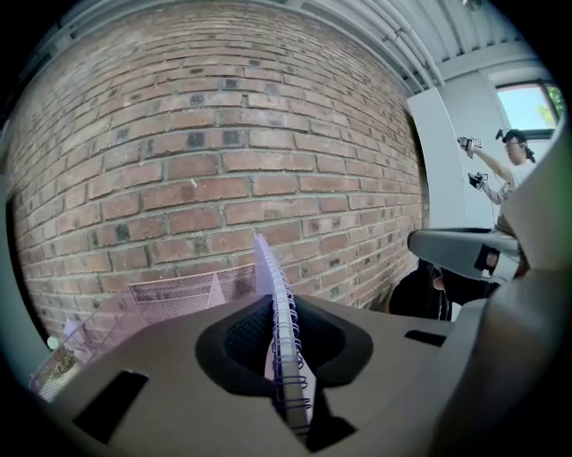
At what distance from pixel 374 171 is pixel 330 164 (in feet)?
0.767

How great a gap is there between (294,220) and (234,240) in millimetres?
151

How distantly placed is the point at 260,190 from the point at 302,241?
6.54 inches

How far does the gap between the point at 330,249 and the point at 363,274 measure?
8.81 inches

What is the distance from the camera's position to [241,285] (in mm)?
296

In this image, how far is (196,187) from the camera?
0.245 metres

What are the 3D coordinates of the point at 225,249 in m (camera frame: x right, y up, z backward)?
(-0.127, -0.045, -0.280)

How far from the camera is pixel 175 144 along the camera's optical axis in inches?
8.44

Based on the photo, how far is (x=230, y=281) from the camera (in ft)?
0.933

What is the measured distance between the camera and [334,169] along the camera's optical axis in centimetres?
37.1

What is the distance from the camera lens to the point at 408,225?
0.616 m

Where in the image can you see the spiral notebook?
(272, 271)

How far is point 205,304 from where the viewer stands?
0.866ft

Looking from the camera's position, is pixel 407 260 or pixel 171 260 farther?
pixel 407 260

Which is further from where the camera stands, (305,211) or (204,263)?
(305,211)

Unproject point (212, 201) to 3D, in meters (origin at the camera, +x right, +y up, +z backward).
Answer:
(-0.150, 0.058, -0.261)

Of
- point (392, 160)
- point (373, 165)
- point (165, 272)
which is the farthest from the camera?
point (392, 160)

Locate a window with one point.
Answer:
(533, 106)

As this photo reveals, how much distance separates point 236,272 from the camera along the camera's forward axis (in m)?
0.288
